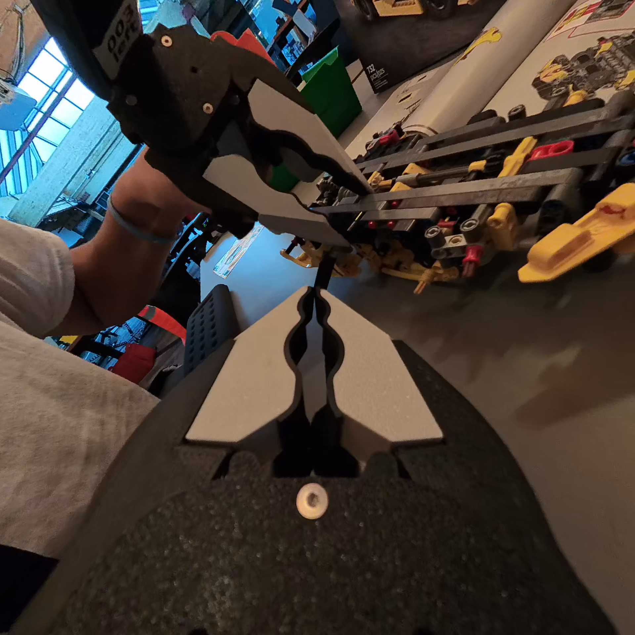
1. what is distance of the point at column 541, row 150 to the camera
The point at column 541, row 150 is at a depth of 11.3 cm.
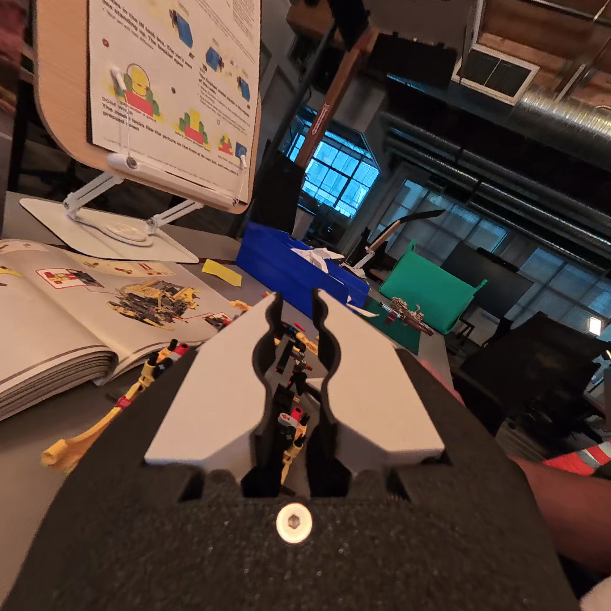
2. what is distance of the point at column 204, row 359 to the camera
The point at column 204, row 359 is at a depth of 8.9 cm.
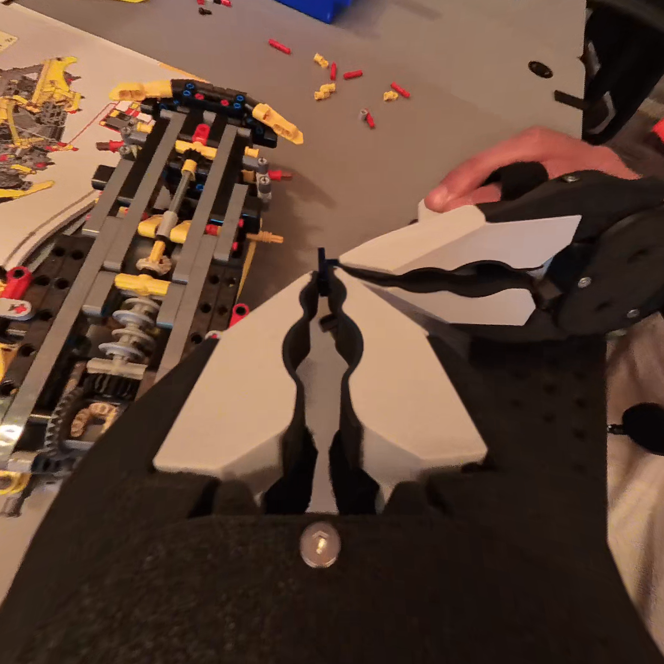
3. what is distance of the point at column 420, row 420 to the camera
The point at column 420, row 420 is at a depth of 7.4 cm.
